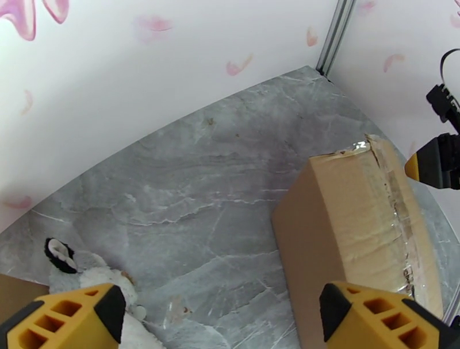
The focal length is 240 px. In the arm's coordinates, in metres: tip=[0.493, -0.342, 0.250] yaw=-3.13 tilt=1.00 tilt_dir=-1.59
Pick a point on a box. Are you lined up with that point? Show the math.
Box: at (348, 223)
Where the gripper would land if lowered straight down: (216, 302)
Error right in the picture ≈ 0.112 m
Error up in the picture ≈ 0.058 m
Picture right, in the arm's axes = (cos(yaw), sin(yaw)) = (cos(-3.13), sin(-3.13)) = (-1.000, -0.012)
Picture up, in the arm's axes = (-sin(yaw), cos(yaw)) = (0.012, -1.000)
Move = error right * picture right + error up * picture up = 0.112 * (-1.000, -0.012) + 0.058 * (0.012, -1.000) = (-0.111, -0.059) m
Target = tip + move = (0.493, -0.342) + (-0.111, -0.059) = (0.382, -0.401) m
Length of the move = sqrt((-0.111)^2 + (-0.059)^2) = 0.126 m
Lined up (within 0.02 m)? 0.126 >= 0.02, so no
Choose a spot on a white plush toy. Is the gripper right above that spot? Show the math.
White plush toy: at (80, 269)
Where the gripper would land if lowered straight down: (216, 302)
Error right in the picture ≈ -0.158 m
Error up in the picture ≈ 0.020 m
Picture right, in the arm's axes = (cos(yaw), sin(yaw)) = (cos(-3.13), sin(-3.13)) = (-1.000, -0.012)
Picture up, in the arm's axes = (-sin(yaw), cos(yaw)) = (0.012, -1.000)
Move = error right * picture right + error up * picture up = -0.158 * (-1.000, -0.012) + 0.020 * (0.012, -1.000) = (0.158, -0.018) m
Target = tip + move = (0.493, -0.342) + (0.158, -0.018) = (0.651, -0.360) m
Length of the move = sqrt(0.158^2 + (-0.018)^2) = 0.159 m
Lined up (within 0.02 m)? 0.159 >= 0.02, so no
